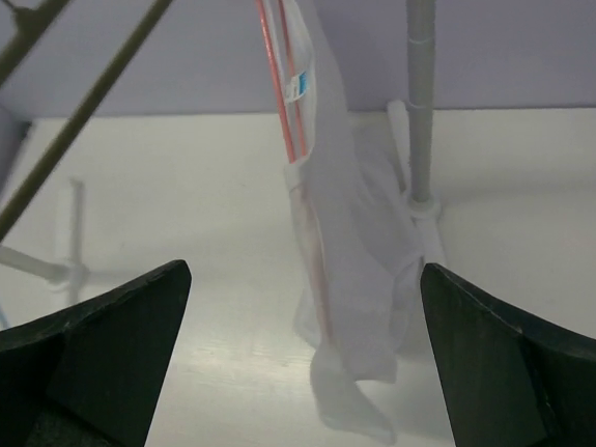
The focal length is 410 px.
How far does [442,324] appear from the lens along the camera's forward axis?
122 millimetres

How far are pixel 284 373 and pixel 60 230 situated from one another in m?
0.46

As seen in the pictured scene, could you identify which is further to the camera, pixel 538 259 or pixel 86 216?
pixel 86 216

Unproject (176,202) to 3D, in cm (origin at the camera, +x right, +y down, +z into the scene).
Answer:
(-20.5, -3.5, 70.2)

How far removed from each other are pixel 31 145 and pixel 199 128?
0.36m

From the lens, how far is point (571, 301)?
50.4 cm

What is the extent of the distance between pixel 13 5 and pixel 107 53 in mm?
131

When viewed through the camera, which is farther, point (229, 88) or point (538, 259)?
point (229, 88)

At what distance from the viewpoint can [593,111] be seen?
1.943 feet

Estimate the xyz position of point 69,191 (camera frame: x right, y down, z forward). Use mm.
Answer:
(-405, -57, 739)

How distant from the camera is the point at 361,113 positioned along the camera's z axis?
0.69m

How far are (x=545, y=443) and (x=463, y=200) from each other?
563 millimetres

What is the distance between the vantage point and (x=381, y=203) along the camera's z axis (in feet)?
2.02

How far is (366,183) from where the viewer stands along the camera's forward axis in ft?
2.08

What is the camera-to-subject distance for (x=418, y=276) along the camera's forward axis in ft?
1.84

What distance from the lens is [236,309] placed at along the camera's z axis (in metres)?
0.61

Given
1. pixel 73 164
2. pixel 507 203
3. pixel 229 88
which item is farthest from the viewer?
pixel 73 164

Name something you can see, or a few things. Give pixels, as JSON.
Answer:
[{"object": "t-shirt", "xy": [357, 275]}]
